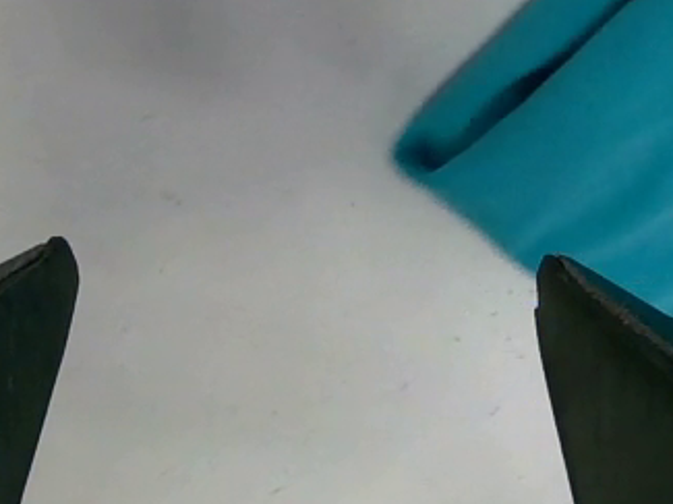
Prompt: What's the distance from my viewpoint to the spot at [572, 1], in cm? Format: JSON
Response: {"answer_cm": 24.4}

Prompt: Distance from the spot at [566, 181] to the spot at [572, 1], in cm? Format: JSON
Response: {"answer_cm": 6.7}

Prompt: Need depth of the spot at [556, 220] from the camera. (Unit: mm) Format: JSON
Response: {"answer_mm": 297}

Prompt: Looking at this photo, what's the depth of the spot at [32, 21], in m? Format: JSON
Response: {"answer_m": 0.197}

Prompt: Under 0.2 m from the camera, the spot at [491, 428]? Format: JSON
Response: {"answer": false}

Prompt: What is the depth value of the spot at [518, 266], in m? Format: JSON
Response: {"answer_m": 0.324}

